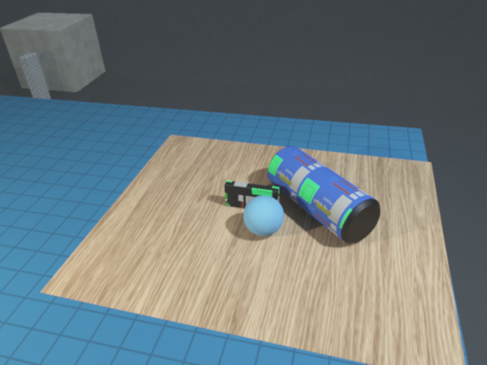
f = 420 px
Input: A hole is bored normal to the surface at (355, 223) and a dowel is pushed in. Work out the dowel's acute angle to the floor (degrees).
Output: 1
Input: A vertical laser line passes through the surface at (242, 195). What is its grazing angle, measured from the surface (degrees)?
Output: 0
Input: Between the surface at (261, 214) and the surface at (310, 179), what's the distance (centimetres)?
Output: 7
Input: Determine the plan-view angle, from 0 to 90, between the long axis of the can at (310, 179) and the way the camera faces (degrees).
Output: 31
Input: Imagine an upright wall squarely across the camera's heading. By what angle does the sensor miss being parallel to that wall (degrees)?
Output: 36
